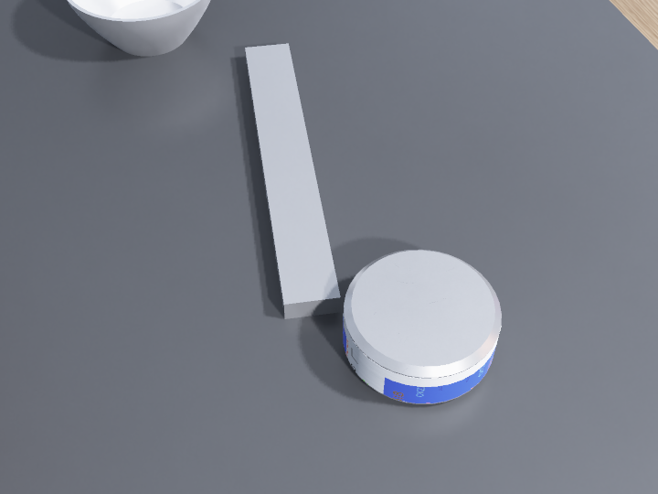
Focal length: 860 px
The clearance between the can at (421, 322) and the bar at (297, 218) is 0.6 cm.
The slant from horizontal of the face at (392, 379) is 90°.
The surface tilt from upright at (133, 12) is 90°.
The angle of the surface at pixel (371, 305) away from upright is 90°.
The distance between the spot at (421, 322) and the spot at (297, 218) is 11.7 cm.
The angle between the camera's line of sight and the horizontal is 50°.
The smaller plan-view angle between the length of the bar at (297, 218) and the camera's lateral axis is 81°.
